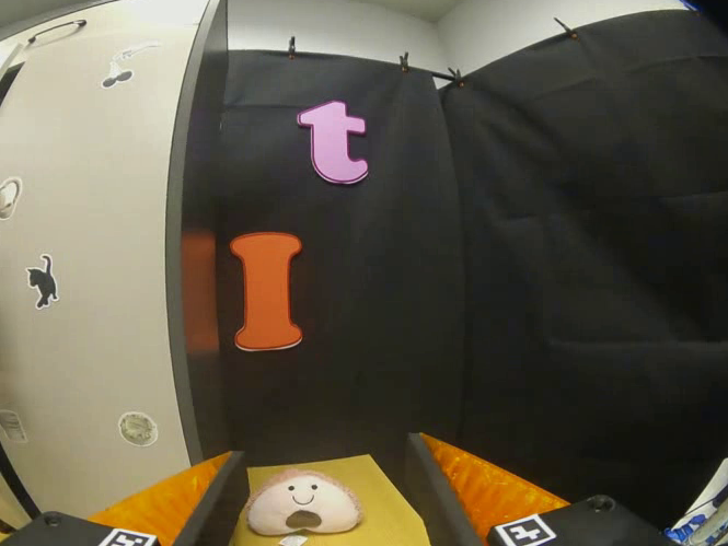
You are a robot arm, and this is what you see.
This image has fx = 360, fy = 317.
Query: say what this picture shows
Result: A wide-angle view from a gripper facing a smiling plush on a yellow surface, with two colourful letters on a black backdrop behind it.
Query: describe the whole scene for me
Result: A gripper with orange-lined jaws is pointed at a small smiling toy sitting on a yellow surface. Behind it is a dark backdrop held up with clips, with a pink letter t and an orange letter I on it. On the left is a pale panel with several stickers, including a black cat.
Query: Give the 3D distance separating pixel (355, 375) and pixel (298, 70).
Result: Approx. 1024 mm.
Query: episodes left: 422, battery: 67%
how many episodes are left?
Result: There are 422 episodes left.
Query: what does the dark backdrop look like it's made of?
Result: Black fabric or similar sheeting
Query: How far off is the spot at (85, 337) from the pink smiley plush at (303, 503)?
Result: Approx. 474 mm.
